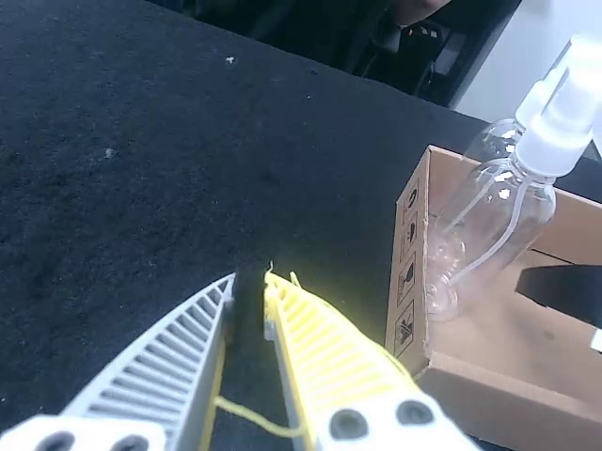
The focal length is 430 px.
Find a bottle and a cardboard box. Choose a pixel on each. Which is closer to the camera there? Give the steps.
Bottle: at (496, 213), depth ≈ 20.3 cm
Cardboard box: at (511, 368), depth ≈ 23.9 cm
Depths: 20.3 < 23.9
Closer: bottle
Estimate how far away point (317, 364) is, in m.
0.093
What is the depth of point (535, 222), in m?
0.193
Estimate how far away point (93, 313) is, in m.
0.206
